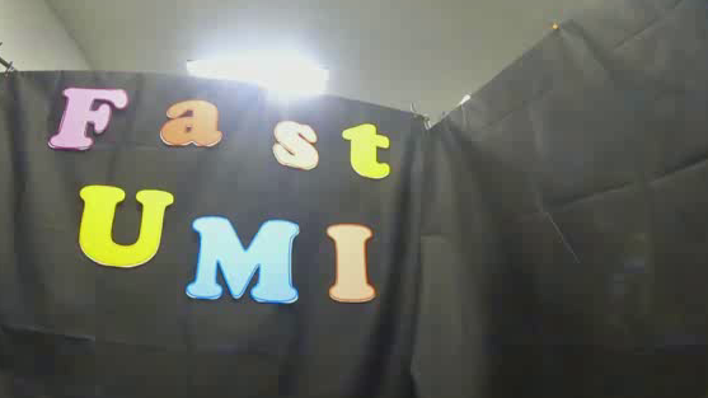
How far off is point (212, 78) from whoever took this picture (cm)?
about 160.6 centimetres
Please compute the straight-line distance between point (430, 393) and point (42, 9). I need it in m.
about 3.278 metres
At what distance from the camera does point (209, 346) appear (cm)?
about 107.5 centimetres
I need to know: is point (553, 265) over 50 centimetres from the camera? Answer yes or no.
yes
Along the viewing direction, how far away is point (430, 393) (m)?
about 1.057 metres
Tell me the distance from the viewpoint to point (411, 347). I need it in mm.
about 1240 millimetres
